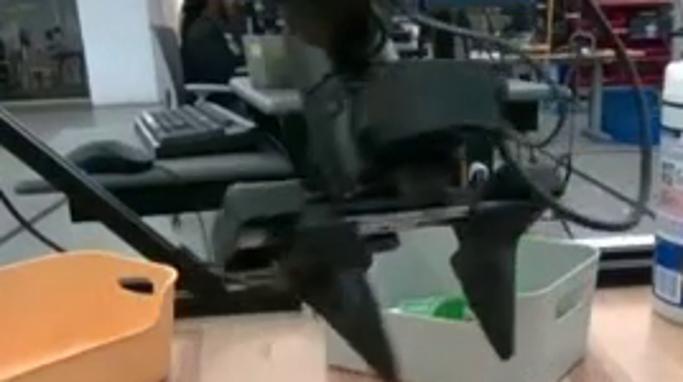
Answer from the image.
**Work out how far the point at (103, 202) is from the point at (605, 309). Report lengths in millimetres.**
Roughly 451 mm

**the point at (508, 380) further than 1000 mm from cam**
No

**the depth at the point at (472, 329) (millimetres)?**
Roughly 538 mm

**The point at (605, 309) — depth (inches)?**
Roughly 28 in

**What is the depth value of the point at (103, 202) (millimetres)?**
Roughly 749 mm

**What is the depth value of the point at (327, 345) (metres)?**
Roughly 0.63 m

